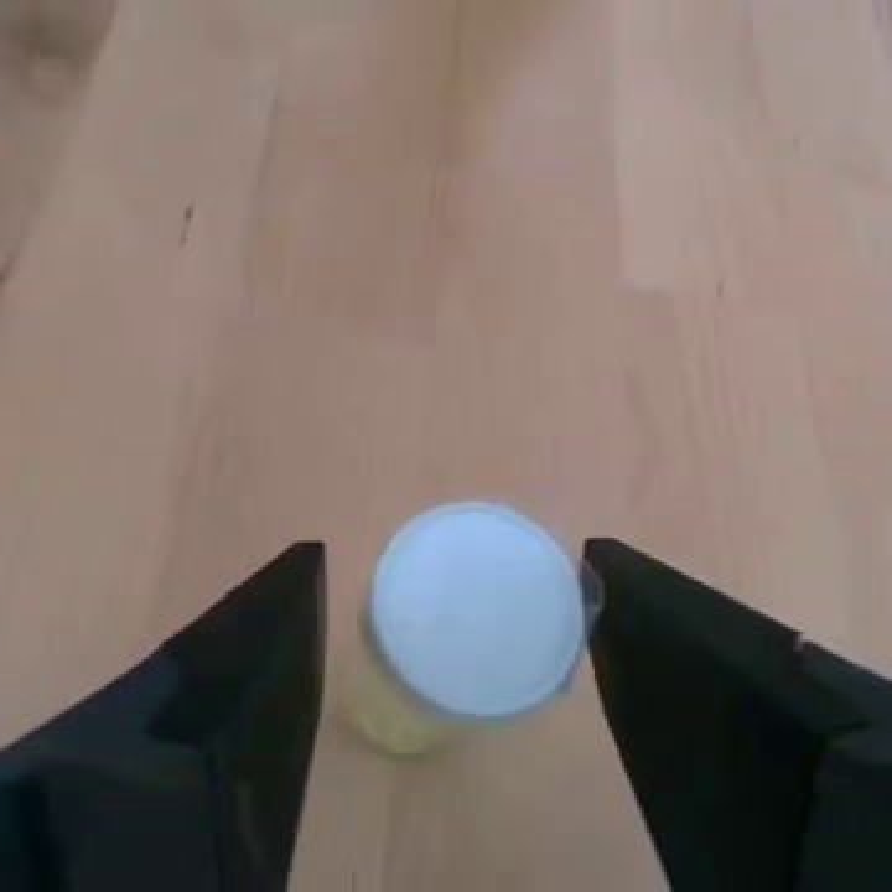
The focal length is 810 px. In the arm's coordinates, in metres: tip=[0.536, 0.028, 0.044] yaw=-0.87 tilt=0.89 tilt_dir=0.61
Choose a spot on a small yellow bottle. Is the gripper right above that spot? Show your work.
Small yellow bottle: pixel (459, 625)
Going straight down, the gripper lands at: (476, 576)
Offset right in the image ≈ -0.006 m
Offset up in the image ≈ -0.012 m
Image right, in the arm's axes = (cos(yaw), sin(yaw)) = (cos(-0.87), sin(-0.87)) = (0.645, -0.764)
Image up, in the arm's axes = (-sin(yaw), cos(yaw)) = (0.764, 0.645)
Move = offset right × image right + offset up × image up = -0.006 × (0.645, -0.764) + (-0.012) × (0.764, 0.645) = (-0.013, -0.003) m
Target = tip + move = (0.536, 0.028) + (-0.013, -0.003) = (0.523, 0.025) m
Distance to move = √((-0.013)² + (-0.003)²) = 0.013 m
Lined up (within 0.02 m)? 0.013 < 0.02, so yes
